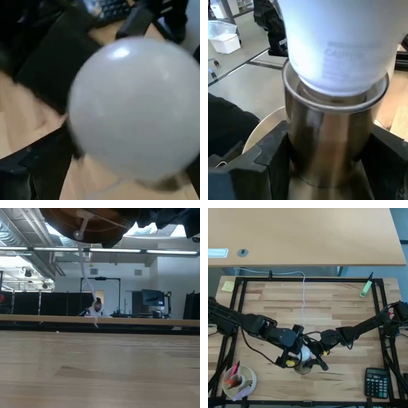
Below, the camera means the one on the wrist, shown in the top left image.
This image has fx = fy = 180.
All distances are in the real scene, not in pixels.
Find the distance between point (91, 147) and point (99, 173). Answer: 10.6 inches
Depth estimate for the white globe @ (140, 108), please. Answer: 2.8 inches
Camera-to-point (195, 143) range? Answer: 2.9 inches
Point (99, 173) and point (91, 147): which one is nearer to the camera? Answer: point (91, 147)
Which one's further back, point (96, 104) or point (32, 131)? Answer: point (32, 131)
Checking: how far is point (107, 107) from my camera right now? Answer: 2.9 inches
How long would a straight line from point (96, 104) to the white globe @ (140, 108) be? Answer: 0.7 inches
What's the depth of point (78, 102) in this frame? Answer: 3.0 inches
